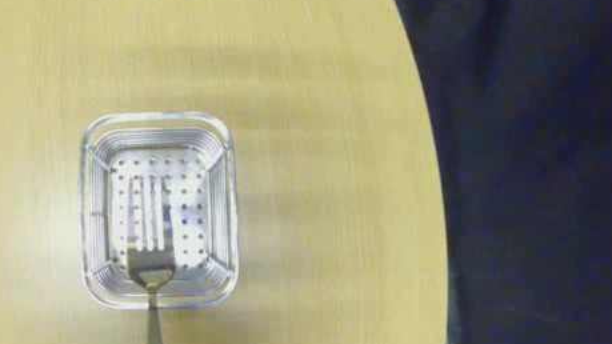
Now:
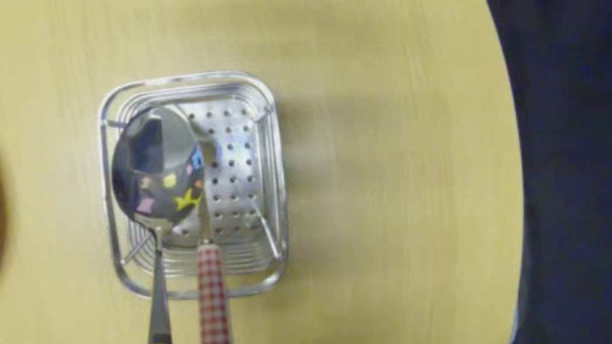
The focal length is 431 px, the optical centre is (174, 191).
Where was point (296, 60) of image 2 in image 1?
[248, 123]
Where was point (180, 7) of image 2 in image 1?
[151, 65]
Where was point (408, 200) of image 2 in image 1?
[341, 246]
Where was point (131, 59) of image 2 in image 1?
[101, 107]
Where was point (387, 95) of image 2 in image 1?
[325, 153]
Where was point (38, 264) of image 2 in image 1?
out of view
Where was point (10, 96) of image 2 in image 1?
out of view
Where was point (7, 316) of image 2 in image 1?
out of view
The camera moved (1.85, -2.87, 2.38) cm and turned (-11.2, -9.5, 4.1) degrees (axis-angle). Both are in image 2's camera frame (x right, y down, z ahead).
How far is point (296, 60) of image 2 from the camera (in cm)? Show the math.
Match in image 1: (248, 123)
Lens distortion: too large to triangulate
Depth ≈ 26.1 cm
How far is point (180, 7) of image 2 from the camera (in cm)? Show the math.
Match in image 1: (151, 65)
Lens distortion: too large to triangulate
Depth ≈ 26.6 cm
